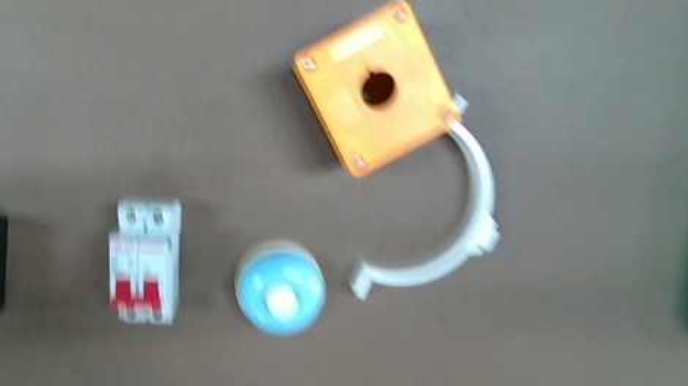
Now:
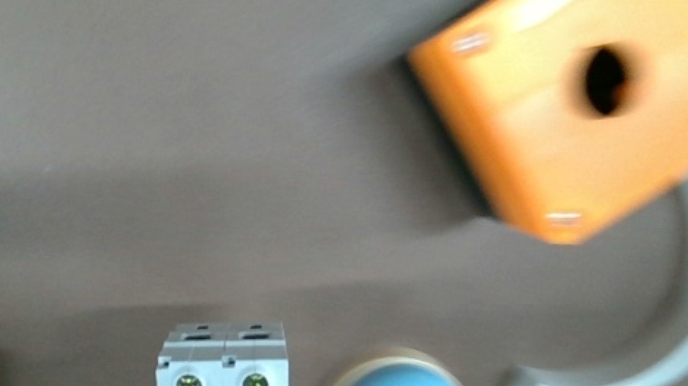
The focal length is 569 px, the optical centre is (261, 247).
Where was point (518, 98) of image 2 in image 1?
[333, 95]
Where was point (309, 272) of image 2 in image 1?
[235, 190]
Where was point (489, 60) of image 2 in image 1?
[318, 75]
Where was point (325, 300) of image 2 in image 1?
[244, 208]
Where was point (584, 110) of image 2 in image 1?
[368, 104]
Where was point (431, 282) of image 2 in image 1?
[308, 203]
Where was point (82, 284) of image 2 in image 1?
[100, 186]
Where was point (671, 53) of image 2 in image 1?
[413, 78]
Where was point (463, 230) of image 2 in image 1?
[328, 172]
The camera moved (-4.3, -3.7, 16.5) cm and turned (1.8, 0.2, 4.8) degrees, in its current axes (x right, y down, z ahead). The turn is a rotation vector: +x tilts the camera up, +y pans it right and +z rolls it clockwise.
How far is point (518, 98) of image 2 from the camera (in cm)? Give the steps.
In image 1: (333, 95)
Lens distortion: small
Corrected for the turn = (333, 95) rotated by (-1.8, -0.2, -4.8) degrees = (318, 109)
Disparity in x = 318 - 518 = -200 px
Pixels from centre = 318 - 261 = 57 px
Depth = (focal length · move right - pixels from centre · move ahead) / disparity = (569 · (-4.3) - 57 · 16.5) / (-200) = (-2446.7 - 940.5) / (-200) = -3387.2 / (-200) = 16.9 cm
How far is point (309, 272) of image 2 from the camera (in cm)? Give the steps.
In image 1: (235, 190)
Lens distortion: small
Corrected for the turn = (235, 190) rotated by (-1.8, -0.2, -4.8) degrees = (229, 210)
Disparity in x = 229 - 309 = -80 px
Pixels from centre = 229 - 261 = -32 px
Depth = (focal length · move right - pixels from centre · move ahead) / disparity = (569 · (-4.3) - (-32) · 16.5) / (-80) = (-2446.7 - (-528)) / (-80) = -1918.7 / (-80) = 24.0 cm
